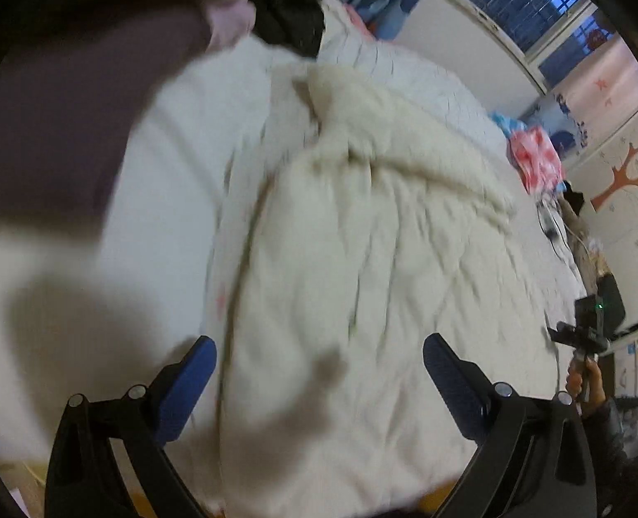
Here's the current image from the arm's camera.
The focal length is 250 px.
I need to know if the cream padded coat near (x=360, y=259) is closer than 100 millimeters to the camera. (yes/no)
No
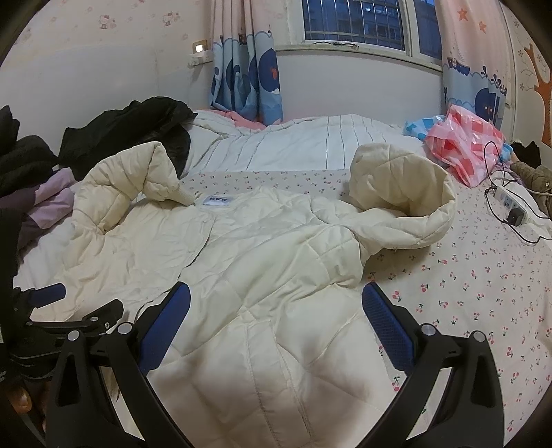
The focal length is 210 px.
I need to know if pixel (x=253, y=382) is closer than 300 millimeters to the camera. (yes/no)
Yes
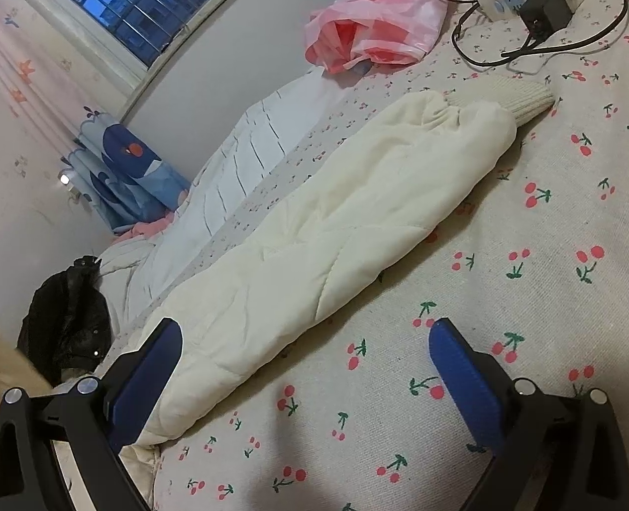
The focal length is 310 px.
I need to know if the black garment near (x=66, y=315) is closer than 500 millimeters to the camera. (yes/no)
No
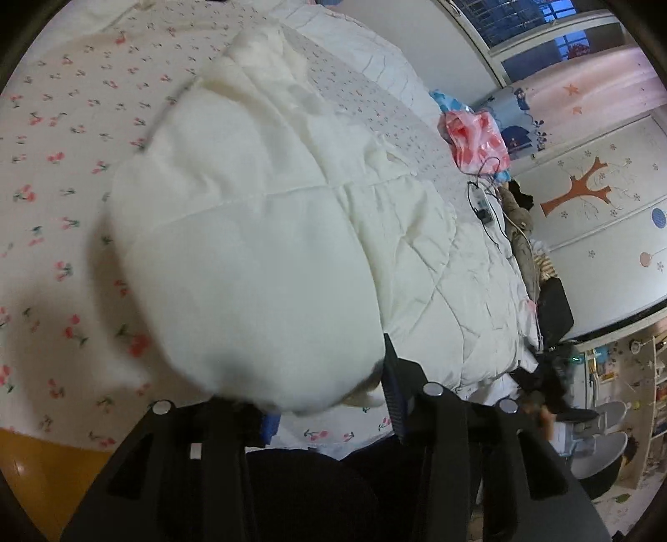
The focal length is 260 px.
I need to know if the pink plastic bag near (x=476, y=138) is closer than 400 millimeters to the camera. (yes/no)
No
